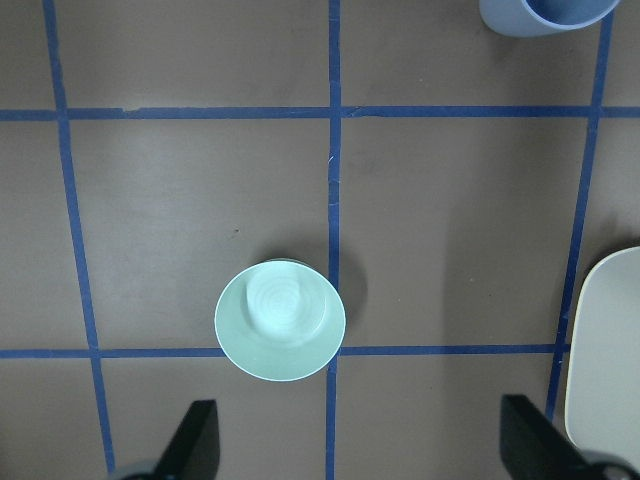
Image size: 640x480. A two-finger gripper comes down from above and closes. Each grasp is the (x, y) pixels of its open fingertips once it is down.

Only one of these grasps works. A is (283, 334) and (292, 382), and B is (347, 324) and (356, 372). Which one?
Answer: A

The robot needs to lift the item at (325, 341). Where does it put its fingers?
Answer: [[317, 317], [352, 323]]

